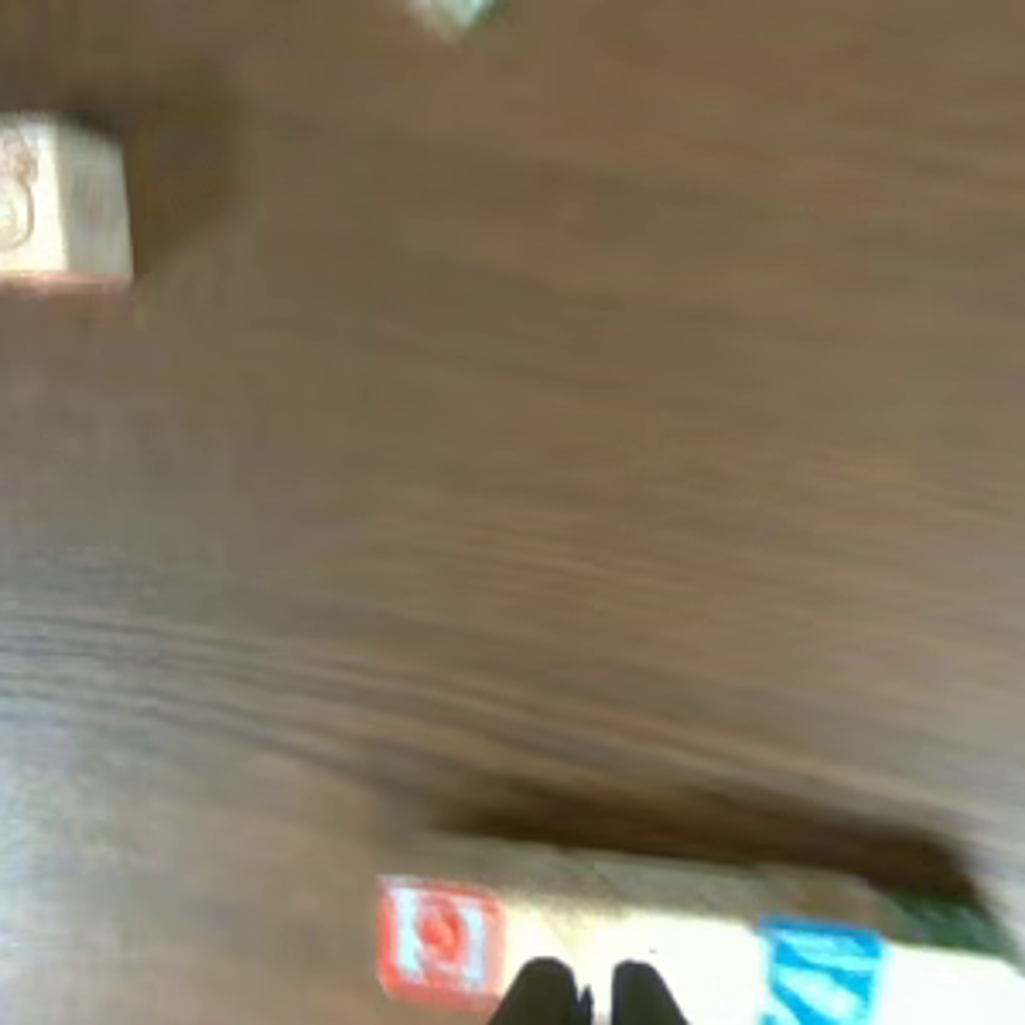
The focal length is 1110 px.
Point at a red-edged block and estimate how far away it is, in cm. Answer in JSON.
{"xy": [439, 920], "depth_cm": 25.9}
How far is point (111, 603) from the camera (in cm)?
28.7
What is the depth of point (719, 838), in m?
0.28
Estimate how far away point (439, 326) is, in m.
0.26
